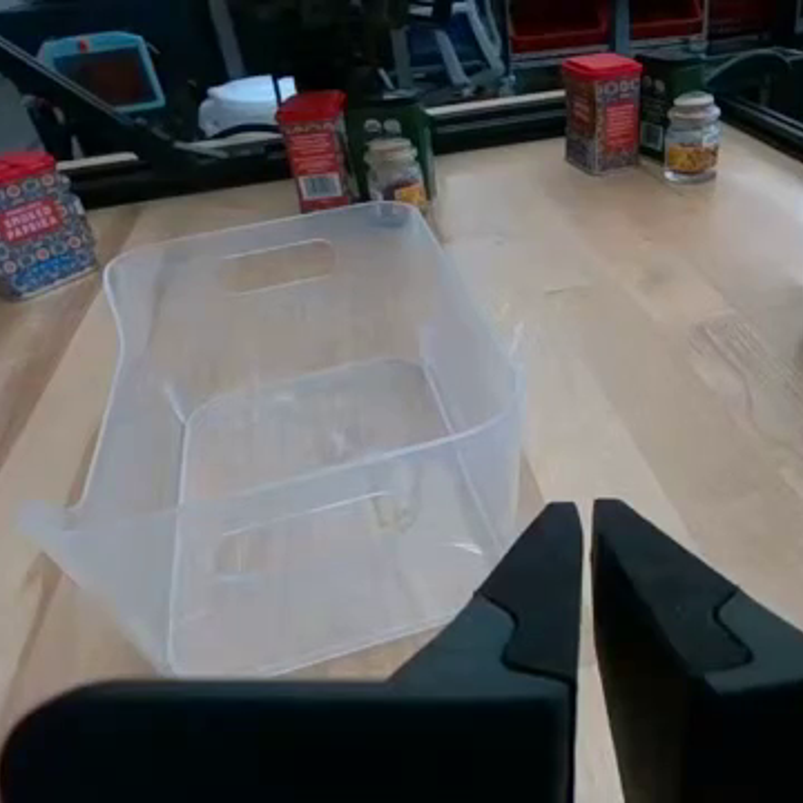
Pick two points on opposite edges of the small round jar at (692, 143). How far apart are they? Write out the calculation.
Actual size ≈ 6.4 cm
Edges: (692, 92), (692, 181)
Size in pixels = 181 − 92 = 89 px
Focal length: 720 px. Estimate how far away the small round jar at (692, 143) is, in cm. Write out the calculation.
Depth = focal length × actual size / size in pixels = 720 × 6.4 / 89 = 51.8 cm
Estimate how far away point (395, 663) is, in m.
0.23
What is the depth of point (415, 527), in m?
0.23
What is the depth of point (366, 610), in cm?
23.4
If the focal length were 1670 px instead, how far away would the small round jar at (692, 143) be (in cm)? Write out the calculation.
Depth = focal length × actual size / size in pixels = 1670 × 6.4 / 89 = 120.1 cm
